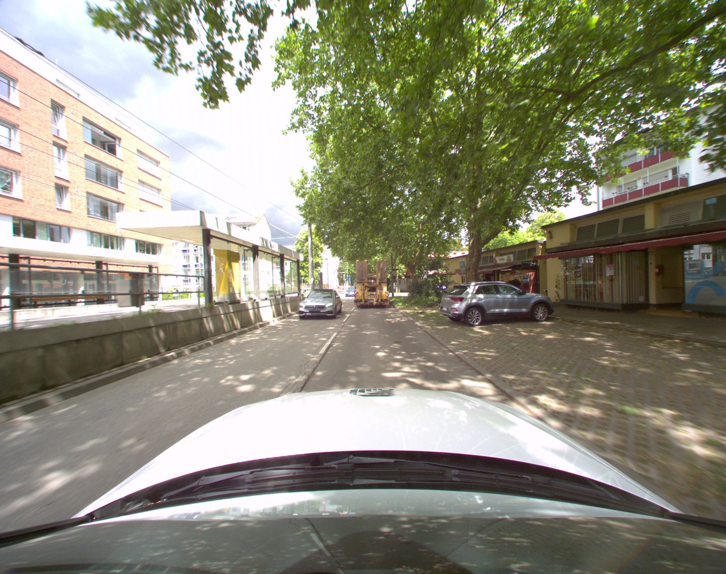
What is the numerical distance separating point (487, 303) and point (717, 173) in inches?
268

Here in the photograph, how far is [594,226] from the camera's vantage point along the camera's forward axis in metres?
12.3

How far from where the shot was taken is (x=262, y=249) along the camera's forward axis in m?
12.3

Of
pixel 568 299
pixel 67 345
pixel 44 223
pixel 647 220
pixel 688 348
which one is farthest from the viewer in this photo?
pixel 44 223

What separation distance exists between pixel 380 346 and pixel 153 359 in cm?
499

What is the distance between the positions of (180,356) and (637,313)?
14.7m

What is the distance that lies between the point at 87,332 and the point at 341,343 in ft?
16.8

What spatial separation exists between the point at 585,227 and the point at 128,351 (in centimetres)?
1701

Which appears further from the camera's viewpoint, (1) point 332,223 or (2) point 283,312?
(2) point 283,312

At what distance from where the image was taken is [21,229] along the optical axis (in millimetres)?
16632

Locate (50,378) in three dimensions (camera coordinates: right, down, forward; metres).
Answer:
(-4.61, 1.34, 3.95)

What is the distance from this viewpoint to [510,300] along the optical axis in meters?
9.91

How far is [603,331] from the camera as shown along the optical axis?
25.2 ft

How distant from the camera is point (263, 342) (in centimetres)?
799

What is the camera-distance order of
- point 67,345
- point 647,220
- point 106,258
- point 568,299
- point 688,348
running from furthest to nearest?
point 106,258
point 568,299
point 647,220
point 688,348
point 67,345

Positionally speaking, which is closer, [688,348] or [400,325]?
[688,348]

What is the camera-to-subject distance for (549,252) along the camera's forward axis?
13.2 metres

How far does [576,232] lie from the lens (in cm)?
1316

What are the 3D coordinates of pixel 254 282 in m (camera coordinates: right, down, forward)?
(-4.81, -0.10, 11.54)

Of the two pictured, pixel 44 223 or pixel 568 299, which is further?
pixel 44 223

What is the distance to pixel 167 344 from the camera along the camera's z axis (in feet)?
20.4

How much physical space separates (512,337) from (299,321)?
30.0 ft

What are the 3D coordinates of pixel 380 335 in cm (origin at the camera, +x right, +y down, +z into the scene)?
(41, 160, 871)
